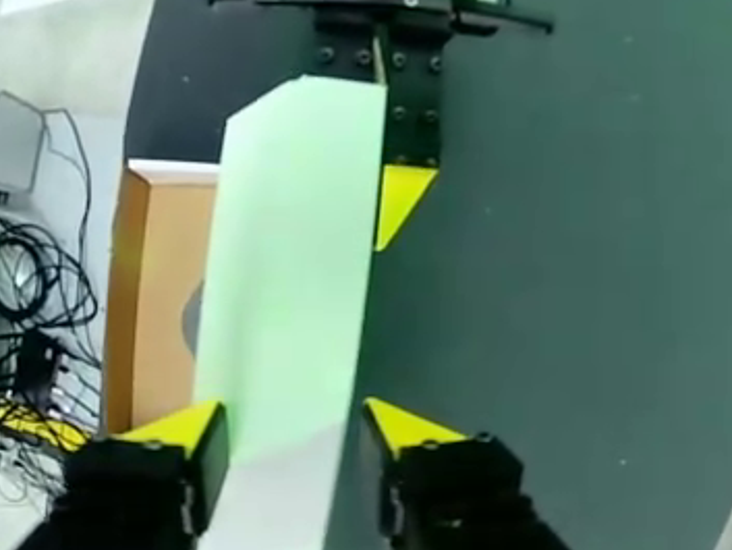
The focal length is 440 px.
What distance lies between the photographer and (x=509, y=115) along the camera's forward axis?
11.54 inches

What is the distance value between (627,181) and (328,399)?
1.028ft

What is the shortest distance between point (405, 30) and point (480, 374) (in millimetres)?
229

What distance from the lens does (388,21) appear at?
139 millimetres

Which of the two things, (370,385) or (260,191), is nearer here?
(260,191)

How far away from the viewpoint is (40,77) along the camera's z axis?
92.9 cm

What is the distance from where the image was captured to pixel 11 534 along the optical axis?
0.953 meters

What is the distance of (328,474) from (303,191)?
0.084 m

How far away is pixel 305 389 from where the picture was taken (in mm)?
119

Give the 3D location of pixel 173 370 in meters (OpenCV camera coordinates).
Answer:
(-0.129, 0.068, 0.271)

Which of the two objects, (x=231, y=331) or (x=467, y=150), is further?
(x=467, y=150)

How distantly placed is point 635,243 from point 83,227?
3.467ft

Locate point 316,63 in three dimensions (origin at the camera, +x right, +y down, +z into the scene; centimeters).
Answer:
(-1.7, -7.9, 14.8)

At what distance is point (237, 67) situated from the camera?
0.271 m

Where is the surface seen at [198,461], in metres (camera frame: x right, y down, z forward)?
(-0.035, 0.042, 0.083)

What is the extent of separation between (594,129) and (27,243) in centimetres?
112.6

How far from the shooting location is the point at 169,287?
0.269 metres

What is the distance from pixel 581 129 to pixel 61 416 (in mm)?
1229

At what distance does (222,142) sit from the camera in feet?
0.889

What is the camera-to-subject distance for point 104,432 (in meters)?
0.247

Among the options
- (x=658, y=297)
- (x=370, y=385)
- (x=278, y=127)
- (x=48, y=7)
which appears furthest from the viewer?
(x=48, y=7)

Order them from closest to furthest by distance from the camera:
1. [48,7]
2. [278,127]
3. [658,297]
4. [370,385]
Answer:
[278,127] < [370,385] < [658,297] < [48,7]

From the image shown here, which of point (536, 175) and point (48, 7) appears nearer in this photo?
point (536, 175)
